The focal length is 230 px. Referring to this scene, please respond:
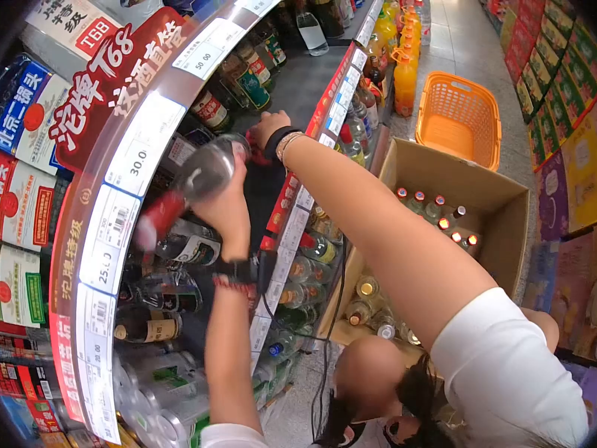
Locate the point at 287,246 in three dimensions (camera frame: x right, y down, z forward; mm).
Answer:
(-20, 42, 425)

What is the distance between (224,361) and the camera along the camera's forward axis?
0.27 m

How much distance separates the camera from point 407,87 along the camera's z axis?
0.76 metres

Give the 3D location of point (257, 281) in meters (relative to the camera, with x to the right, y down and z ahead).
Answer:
(-0.063, 0.089, 0.343)

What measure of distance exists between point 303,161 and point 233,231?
0.13 metres

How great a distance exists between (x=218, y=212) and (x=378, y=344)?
30.2 centimetres

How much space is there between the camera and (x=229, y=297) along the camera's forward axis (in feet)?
0.96

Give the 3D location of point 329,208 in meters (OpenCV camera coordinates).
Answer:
(0.034, -0.017, 0.248)

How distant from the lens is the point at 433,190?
663 millimetres

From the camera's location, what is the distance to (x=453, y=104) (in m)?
0.72

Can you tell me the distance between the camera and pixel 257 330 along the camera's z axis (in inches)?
15.70

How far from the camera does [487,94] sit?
0.56 meters

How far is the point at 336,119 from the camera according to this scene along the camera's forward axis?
464mm

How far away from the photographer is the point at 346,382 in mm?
315

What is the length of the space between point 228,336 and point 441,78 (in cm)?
104.0

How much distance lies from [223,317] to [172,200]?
0.601 feet
